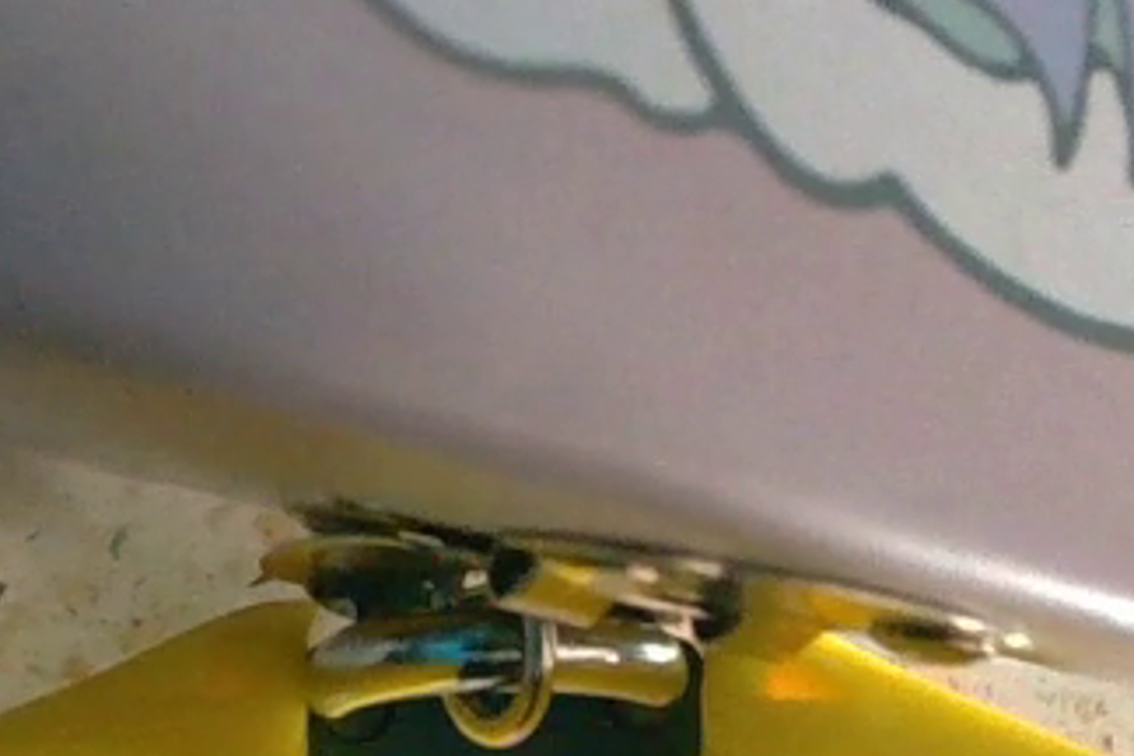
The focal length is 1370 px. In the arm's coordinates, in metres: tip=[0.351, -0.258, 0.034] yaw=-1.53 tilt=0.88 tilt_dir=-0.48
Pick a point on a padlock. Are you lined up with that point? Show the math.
Padlock: at (498, 652)
Spot straight below the gripper: (504, 687)
Error right in the picture: about -0.009 m
Error up in the picture: about 0.003 m
Picture right, in the arm's axes = (cos(yaw), sin(yaw)) = (cos(-1.53), sin(-1.53)) = (0.041, -0.999)
Picture up, in the arm's axes = (-sin(yaw), cos(yaw)) = (0.999, 0.041)
Move = error right * picture right + error up * picture up = -0.009 * (0.041, -0.999) + 0.003 * (0.999, 0.041) = (0.003, 0.009) m
Target = tip + move = (0.351, -0.258) + (0.003, 0.009) = (0.354, -0.249) m
Length of the move = sqrt(0.003^2 + 0.009^2) = 0.009 m
Lined up (within 0.02 m)? 0.009 < 0.02, so yes
